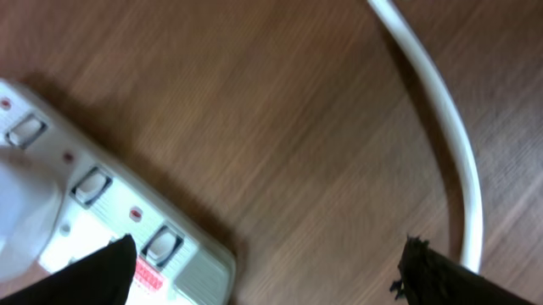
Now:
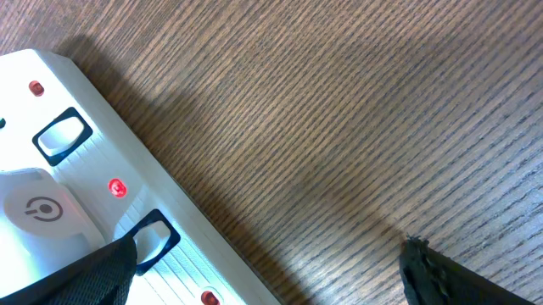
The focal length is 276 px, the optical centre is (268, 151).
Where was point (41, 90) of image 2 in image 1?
[9, 106]
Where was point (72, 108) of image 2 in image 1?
[32, 114]
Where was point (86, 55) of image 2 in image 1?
[40, 84]
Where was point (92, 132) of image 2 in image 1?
[48, 128]
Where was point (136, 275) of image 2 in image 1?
[85, 211]
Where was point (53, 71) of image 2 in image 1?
[18, 93]
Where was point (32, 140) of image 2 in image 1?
[4, 137]
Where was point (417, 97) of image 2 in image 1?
[245, 77]
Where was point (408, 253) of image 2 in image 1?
on the gripper
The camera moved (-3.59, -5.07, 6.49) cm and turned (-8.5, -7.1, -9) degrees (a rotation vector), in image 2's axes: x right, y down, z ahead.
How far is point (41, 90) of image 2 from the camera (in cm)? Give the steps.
Same point in image 1: (9, 106)
Lens distortion: small
Without the rotation = (9, 106) rotated by (8.5, 7.1, 9) degrees = (70, 34)
Parallax in y = 34 − 90 = -56 px
Pixels from centre = 34 − 151 = -117 px
Depth = (focal length × move down − pixels from centre × move ahead) / parallax = (276 × (-5.07) − (-117) × 6.49) / (-56) = (-1399.32 − (-759.33)) / (-56) = -639.99 / (-56) = 11.4 cm
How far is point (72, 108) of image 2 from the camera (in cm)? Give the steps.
Same point in image 1: (32, 114)
Lens distortion: small
Without the rotation = (32, 114) rotated by (8.5, 7.1, 9) degrees = (89, 44)
Parallax in y = 44 − 108 = -64 px
Pixels from centre = 44 − 151 = -107 px
Depth = (focal length × move down − pixels from centre × move ahead) / parallax = (276 × (-5.07) − (-107) × 6.49) / (-64) = (-1399.32 − (-694.43)) / (-64) = -704.89 / (-64) = 11.0 cm
